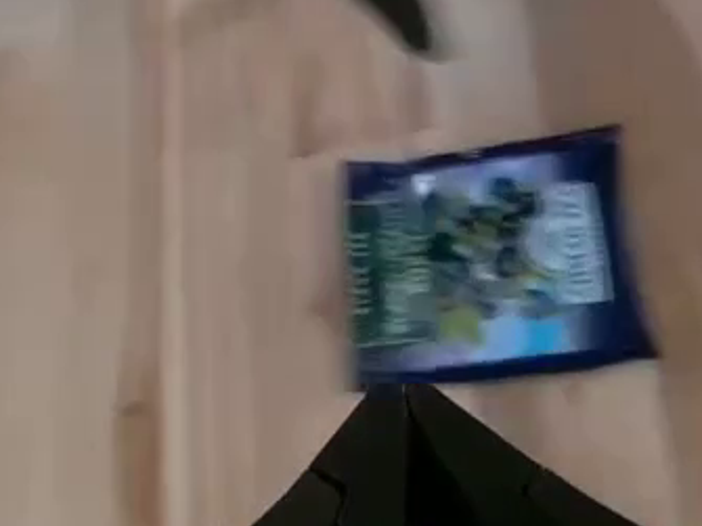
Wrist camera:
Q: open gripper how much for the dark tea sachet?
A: 7.0 cm
